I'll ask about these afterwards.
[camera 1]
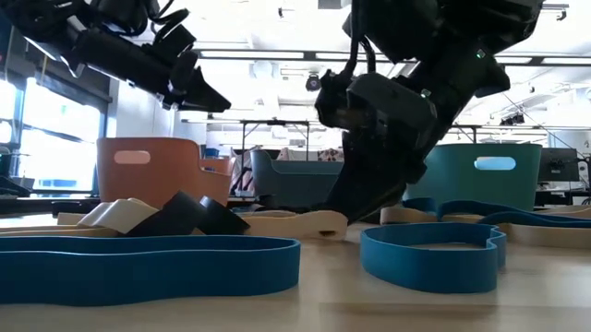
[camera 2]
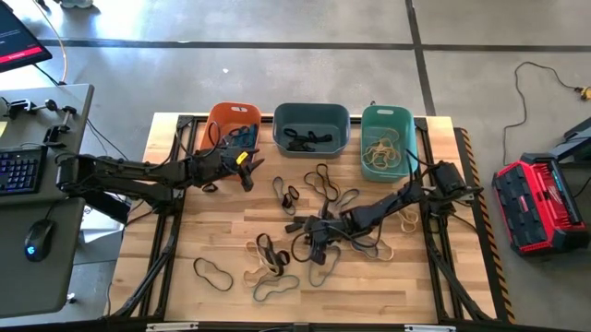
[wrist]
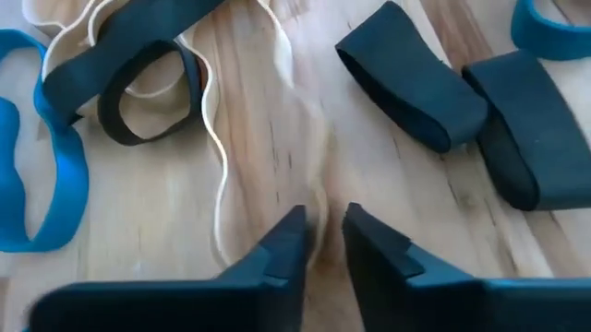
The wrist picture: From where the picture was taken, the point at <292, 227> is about 8 cm away.
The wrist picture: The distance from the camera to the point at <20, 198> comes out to 15 cm.
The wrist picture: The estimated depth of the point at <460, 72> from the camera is 12 cm.
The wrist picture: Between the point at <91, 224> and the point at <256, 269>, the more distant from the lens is the point at <91, 224>.
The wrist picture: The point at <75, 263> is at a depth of 14 cm.
